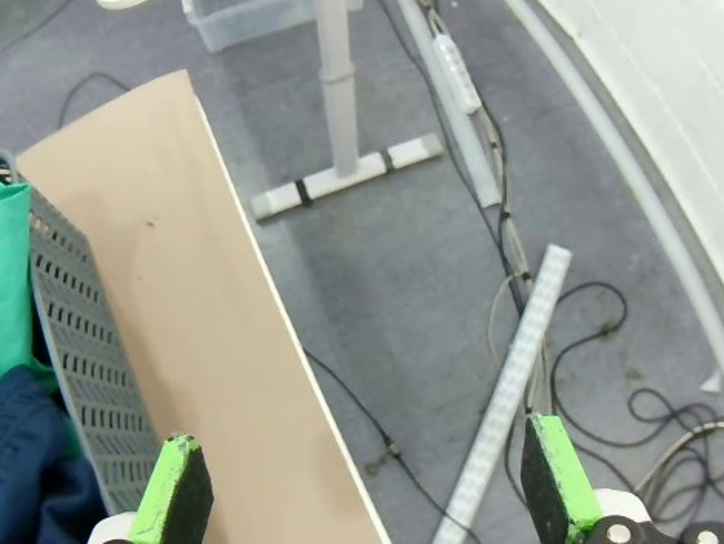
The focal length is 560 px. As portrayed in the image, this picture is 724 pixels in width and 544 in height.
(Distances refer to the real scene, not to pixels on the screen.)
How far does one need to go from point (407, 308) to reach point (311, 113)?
59.4cm

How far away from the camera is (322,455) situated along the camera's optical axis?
1.235 ft

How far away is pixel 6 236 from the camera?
0.899 feet

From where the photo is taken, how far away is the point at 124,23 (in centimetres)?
162.2

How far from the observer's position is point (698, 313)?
127.5 cm

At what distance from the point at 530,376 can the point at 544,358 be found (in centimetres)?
5.7

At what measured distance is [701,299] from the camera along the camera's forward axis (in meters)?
1.275

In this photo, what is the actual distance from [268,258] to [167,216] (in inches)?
36.88

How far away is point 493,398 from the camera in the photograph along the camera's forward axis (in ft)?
4.037

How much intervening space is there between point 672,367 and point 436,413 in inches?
24.23

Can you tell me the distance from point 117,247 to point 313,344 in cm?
89.9

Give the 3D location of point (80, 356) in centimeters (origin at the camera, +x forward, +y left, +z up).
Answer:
(30.9, 17.1, -4.8)

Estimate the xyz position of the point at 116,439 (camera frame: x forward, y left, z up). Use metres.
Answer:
(0.308, 0.150, -0.099)

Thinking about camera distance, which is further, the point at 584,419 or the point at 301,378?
the point at 584,419

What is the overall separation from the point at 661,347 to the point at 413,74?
3.231 ft

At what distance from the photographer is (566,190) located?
4.568 feet

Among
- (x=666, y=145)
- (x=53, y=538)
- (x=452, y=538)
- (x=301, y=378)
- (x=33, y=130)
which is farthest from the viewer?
(x=33, y=130)

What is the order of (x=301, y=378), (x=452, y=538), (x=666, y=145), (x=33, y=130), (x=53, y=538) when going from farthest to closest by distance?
(x=33, y=130) → (x=666, y=145) → (x=452, y=538) → (x=301, y=378) → (x=53, y=538)

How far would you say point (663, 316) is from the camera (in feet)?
4.213

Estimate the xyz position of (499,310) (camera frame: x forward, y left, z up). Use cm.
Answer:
(131.0, -32.8, -8.9)

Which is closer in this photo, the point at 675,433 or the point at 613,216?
the point at 675,433

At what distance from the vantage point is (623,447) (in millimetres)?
1195

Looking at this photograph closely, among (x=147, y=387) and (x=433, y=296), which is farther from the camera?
(x=433, y=296)
